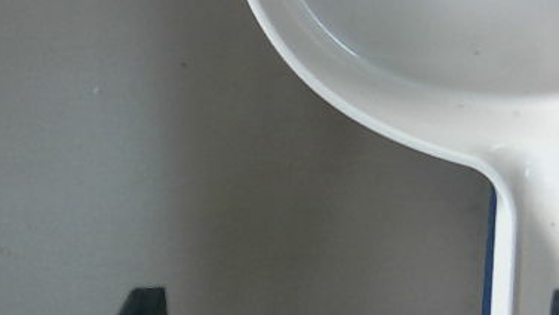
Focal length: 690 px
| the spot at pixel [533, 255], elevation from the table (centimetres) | 5 |
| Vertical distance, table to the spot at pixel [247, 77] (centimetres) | 0 |
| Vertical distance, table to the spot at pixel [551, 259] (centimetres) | 5 |
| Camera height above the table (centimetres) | 27 |
